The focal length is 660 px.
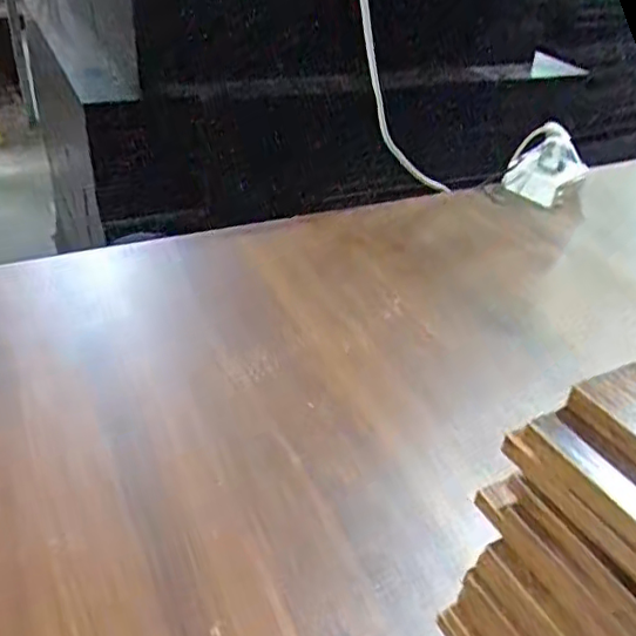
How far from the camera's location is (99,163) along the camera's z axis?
4.670 feet

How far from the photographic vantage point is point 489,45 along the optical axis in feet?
4.679

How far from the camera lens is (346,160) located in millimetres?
1109

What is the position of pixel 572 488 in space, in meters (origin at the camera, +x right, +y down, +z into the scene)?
(0.111, 0.075, 0.288)

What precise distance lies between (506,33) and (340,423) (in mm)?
1139

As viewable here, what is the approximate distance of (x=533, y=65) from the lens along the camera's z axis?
57.61 inches

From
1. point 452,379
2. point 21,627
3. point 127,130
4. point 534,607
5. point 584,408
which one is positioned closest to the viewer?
point 584,408

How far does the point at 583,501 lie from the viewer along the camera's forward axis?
28.4 cm

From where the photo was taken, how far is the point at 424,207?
0.879 m

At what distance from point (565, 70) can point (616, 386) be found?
1432mm

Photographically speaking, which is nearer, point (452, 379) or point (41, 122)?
point (452, 379)

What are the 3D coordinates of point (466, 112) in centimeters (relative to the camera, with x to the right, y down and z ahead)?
(34.5, -47.8, 152.7)

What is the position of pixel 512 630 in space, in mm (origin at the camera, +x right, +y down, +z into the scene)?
(103, 165, 347)

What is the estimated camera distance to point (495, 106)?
1.529m

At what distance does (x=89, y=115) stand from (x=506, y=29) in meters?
0.892

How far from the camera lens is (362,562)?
493 millimetres

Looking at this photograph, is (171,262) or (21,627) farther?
(171,262)

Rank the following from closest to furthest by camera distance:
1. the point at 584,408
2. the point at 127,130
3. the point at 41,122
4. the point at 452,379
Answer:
the point at 584,408, the point at 452,379, the point at 127,130, the point at 41,122

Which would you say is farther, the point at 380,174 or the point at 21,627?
the point at 380,174

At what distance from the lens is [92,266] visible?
0.770 meters

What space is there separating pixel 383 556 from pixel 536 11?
1323 mm

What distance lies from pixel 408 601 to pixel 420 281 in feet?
1.279

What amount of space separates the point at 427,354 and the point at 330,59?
0.427 metres
